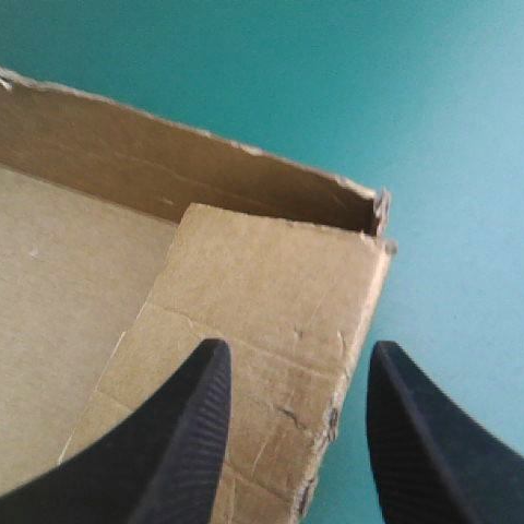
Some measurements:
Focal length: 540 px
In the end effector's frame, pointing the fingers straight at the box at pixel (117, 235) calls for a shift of 10.0 cm left and 3.3 cm down.
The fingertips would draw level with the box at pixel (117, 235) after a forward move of 18.0 cm.
